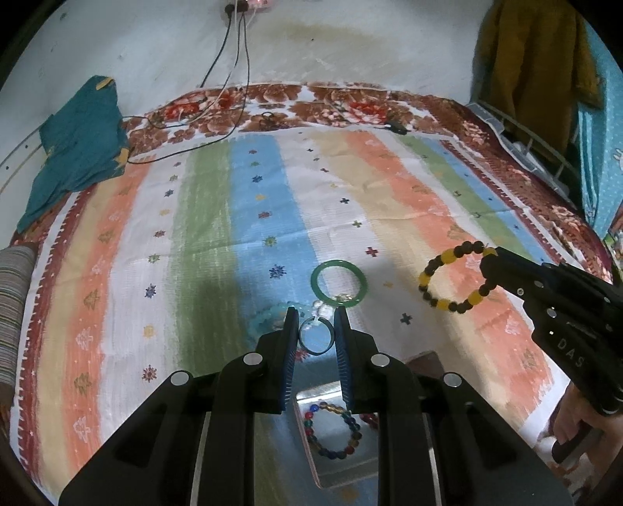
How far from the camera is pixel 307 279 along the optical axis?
0.319m

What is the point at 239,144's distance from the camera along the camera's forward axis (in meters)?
0.547

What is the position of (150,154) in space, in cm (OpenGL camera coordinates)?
(-47.3, 29.2, -51.8)

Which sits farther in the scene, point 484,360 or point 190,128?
point 190,128

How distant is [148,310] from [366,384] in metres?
0.307

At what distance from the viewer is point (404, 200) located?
449 millimetres

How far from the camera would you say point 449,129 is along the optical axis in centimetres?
80.0

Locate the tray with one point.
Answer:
(338, 464)

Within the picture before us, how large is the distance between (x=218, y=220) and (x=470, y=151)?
36.81 inches

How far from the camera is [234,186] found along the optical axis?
438 mm

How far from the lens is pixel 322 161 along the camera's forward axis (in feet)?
1.696

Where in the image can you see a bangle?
(339, 285)

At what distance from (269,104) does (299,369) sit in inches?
32.15

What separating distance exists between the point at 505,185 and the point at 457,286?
59.5 cm

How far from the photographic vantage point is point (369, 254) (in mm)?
353

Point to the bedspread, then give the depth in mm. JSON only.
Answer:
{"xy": [218, 218], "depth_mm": 380}

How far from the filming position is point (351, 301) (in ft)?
0.993

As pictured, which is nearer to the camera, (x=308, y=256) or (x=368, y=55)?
(x=308, y=256)

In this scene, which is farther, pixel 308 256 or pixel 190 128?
pixel 190 128

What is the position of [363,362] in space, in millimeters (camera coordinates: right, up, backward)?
(17, -38, -78)
